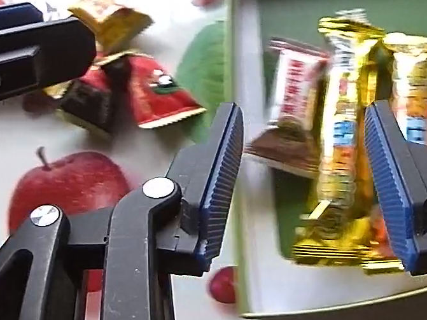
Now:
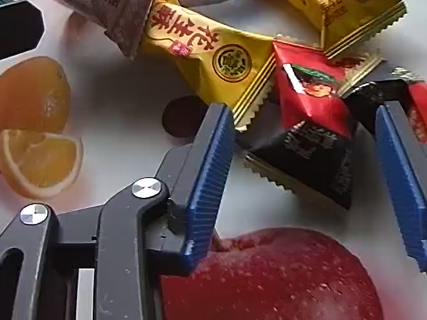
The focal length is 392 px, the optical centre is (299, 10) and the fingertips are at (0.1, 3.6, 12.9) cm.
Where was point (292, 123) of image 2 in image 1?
[75, 85]
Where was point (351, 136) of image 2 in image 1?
[108, 91]
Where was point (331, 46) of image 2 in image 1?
[106, 47]
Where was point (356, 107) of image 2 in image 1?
[110, 74]
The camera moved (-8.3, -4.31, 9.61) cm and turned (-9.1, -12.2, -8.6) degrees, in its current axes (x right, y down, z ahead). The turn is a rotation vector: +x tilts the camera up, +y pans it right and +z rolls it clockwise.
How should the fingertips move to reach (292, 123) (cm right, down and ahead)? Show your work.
Same point in image 1: (75, 85)
Lens distortion: significant, but it mostly cancels in the depth
Corrected for the turn = (75, 85) rotated by (9.1, 12.2, 8.6) degrees = (173, -7)
Shift in y = -7 - 123 = -130 px
Pixels from centre = -7 - 10 = -17 px
Depth = (focal length · move down - pixels from centre · move ahead) / shift = (392 · (-4.31) - (-17) · 9.61) / (-130) = (-1689.52 - (-163.37)) / (-130) = -1526.15 / (-130) = 11.7 cm
Right of the camera = (x - centre x) · depth / focal length = (292 - 299) · 11.7 / 392 = -0.2 cm
Down from the camera = (y - centre y) · depth / focal length = (123 - 10) · 11.7 / 392 = 3.4 cm
From the fingertips = (right, down, depth) - fingertips = (-0.2, 3.4, 11.7) - (0.1, 3.6, 12.9) = (-0.3, -0.2, -1.2) cm
Would the fingertips close on that exact spot? yes
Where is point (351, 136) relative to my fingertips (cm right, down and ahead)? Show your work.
Same point in image 1: (108, 91)
Lens distortion: too large to triangulate
Depth ≈ 12.5 cm
Right of the camera ≈ 1.7 cm
Down from the camera ≈ 4.2 cm
From the fingertips = (right, down, depth) - fingertips = (1.7, 4.2, 12.5) - (0.1, 3.6, 12.9) = (1.6, 0.6, -0.4) cm
Would the fingertips close on that exact spot? yes
